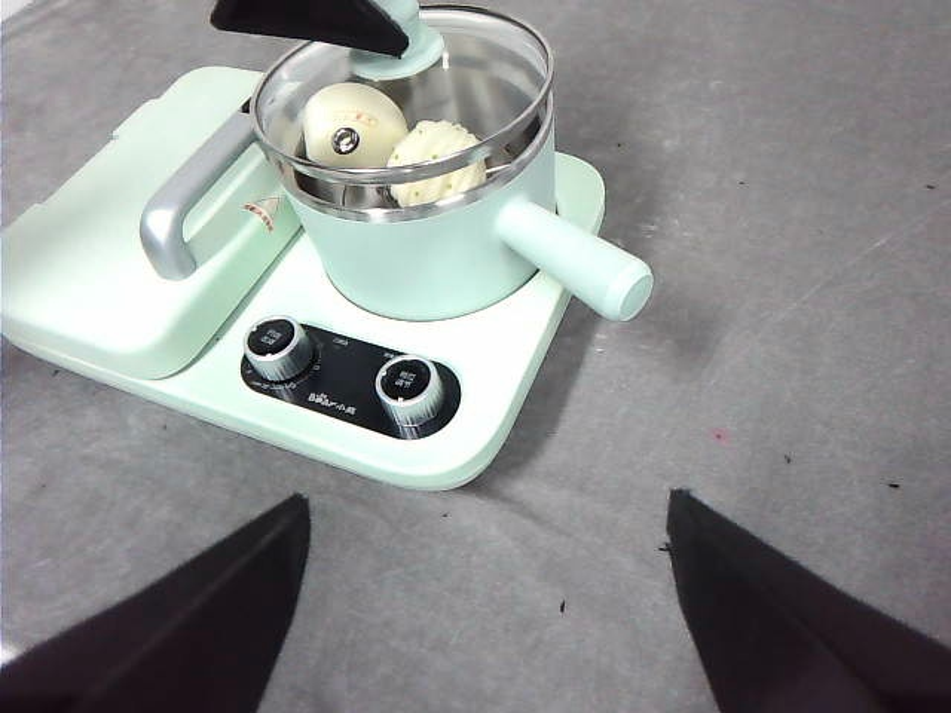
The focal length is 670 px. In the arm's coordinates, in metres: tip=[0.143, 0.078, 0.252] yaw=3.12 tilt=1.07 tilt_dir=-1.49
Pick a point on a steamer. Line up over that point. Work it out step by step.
Steamer: at (433, 253)
Spot straight below the gripper: below the picture
Offset right in the picture ≈ -0.050 m
Offset up in the picture ≈ 0.204 m
Picture right, in the arm's axes = (cos(yaw), sin(yaw)) = (cos(3.12), sin(3.12)) = (-1.000, 0.022)
Picture up, in the arm's axes = (-sin(yaw), cos(yaw)) = (-0.022, -1.000)
Move = offset right × picture right + offset up × picture up = -0.050 × (-1.000, 0.022) + 0.204 × (-0.022, -1.000) = (0.046, -0.205) m
Goal = tip + move = (0.143, 0.078) + (0.046, -0.205) = (0.189, -0.127) m
Length of the move = √(0.046² + (-0.205)²) = 0.210 m
Lined up before moving (within 0.02 m)? 0.210 ≥ 0.02, so no
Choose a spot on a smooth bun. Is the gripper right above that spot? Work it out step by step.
Smooth bun: at (349, 122)
Spot straight below the gripper: below the picture
Offset right in the picture ≈ -0.093 m
Offset up in the picture ≈ 0.280 m
Picture right, in the arm's axes = (cos(yaw), sin(yaw)) = (cos(3.12), sin(3.12)) = (-1.000, 0.022)
Picture up, in the arm's axes = (-sin(yaw), cos(yaw)) = (-0.022, -1.000)
Move = offset right × picture right + offset up × picture up = -0.093 × (-1.000, 0.022) + 0.280 × (-0.022, -1.000) = (0.087, -0.282) m
Goal = tip + move = (0.143, 0.078) + (0.087, -0.282) = (0.230, -0.204) m
Length of the move = √(0.087² + (-0.282)²) = 0.295 m
Lined up (within 0.02 m)? 0.295 ≥ 0.02, so no
